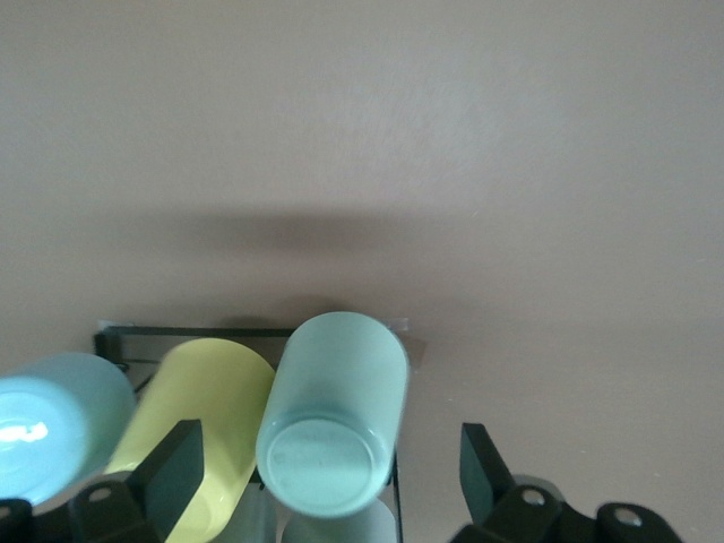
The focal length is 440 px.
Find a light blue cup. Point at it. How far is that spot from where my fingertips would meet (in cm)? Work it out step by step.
Where the fingertips would meet: at (336, 432), depth ≈ 16.4 cm
Light blue cup: at (333, 415), depth ≈ 17.8 cm
Forward = object depth − fingertip depth = 17.8 − 16.4 = 1.4 cm
Right of the fingertips ≈ -0.2 cm
Down from the fingertips ≈ -0.2 cm
Total distance = √(forward² + right² + down²) = √(1.4² + (-0.2)² + (-0.2)²) = 1.4 cm
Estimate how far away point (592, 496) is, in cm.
36.9
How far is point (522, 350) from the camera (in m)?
0.339
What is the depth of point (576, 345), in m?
0.338
